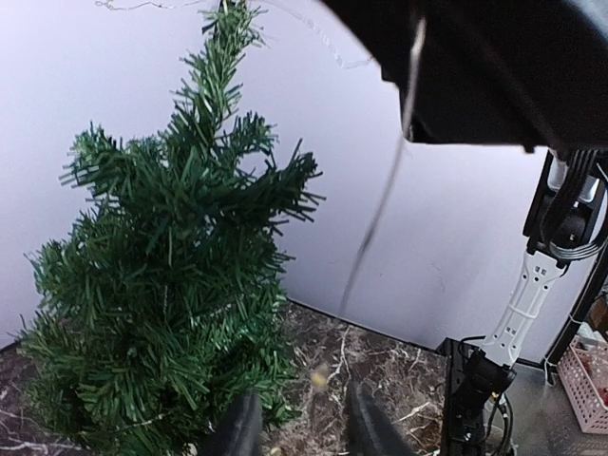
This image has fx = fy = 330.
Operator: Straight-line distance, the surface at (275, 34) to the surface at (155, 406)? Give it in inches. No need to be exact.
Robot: 30 in
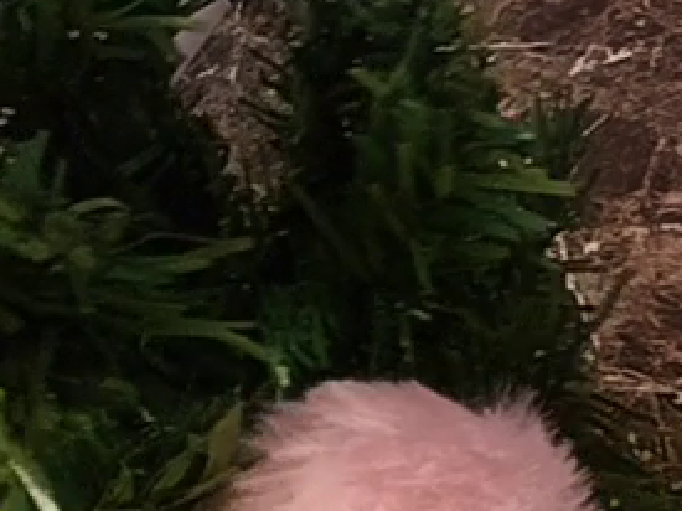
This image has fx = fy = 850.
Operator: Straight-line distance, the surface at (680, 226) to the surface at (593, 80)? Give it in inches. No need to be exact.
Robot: 5 in
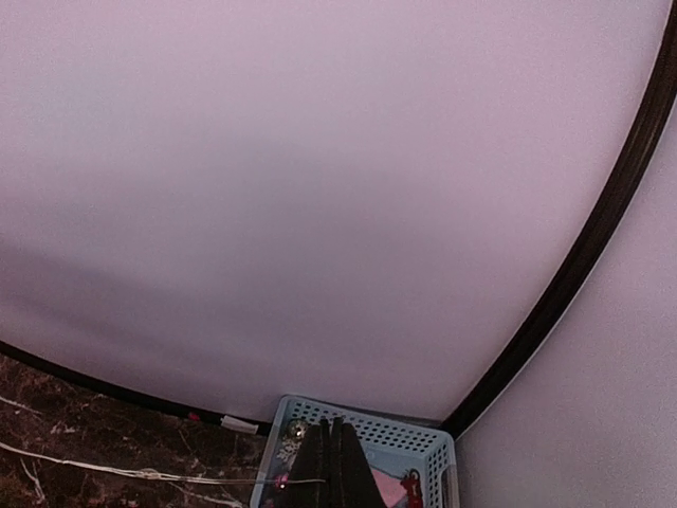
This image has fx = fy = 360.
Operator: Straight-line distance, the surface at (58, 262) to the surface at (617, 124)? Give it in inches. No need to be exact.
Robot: 30 in
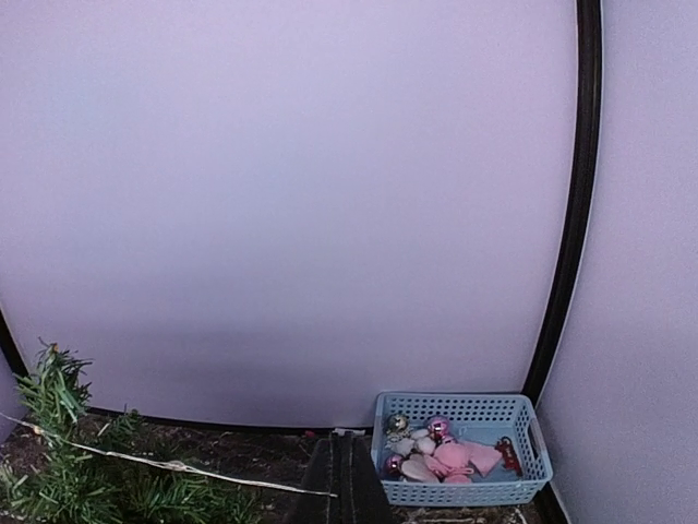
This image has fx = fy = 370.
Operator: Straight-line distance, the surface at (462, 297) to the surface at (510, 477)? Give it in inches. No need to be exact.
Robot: 14 in
